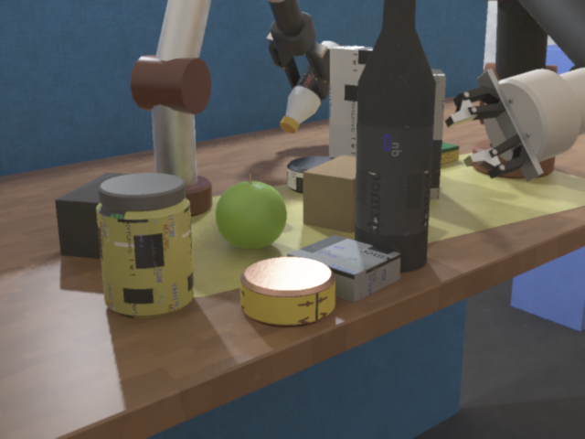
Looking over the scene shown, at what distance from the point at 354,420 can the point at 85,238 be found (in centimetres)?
120.1

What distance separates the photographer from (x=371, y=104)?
738 mm

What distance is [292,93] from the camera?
1.29 m

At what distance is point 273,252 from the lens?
837mm

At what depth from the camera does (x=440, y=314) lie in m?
2.00

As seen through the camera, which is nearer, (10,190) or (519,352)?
(10,190)

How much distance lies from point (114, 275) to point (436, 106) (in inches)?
19.53

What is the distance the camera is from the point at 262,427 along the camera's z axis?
1.66m

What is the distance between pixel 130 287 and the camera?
0.67 metres

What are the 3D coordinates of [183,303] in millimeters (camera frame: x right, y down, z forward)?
(-98, 75, 692)

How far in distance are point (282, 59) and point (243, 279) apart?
642 millimetres

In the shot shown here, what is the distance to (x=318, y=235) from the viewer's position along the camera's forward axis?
890 millimetres

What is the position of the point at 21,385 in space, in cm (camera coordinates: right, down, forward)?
(-20.2, 12.4, 57.7)

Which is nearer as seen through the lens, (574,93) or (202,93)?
(574,93)

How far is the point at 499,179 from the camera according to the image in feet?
3.65

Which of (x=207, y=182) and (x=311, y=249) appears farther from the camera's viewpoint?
(x=207, y=182)

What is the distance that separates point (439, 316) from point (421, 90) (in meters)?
1.34

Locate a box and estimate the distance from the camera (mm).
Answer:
(354, 265), 725 mm
